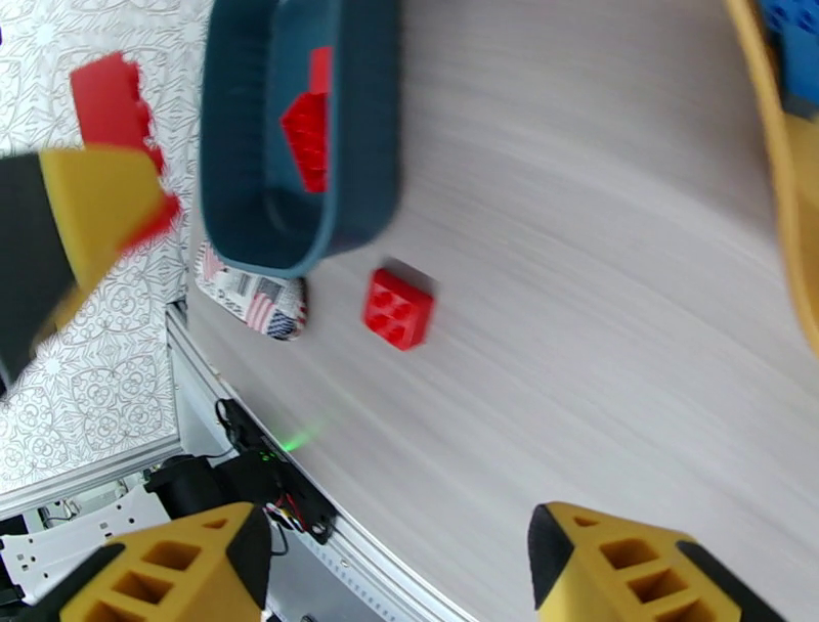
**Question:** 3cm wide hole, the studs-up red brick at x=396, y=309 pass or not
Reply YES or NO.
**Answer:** NO.

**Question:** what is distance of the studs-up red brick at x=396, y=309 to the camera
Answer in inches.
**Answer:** It's about 9.9in away.

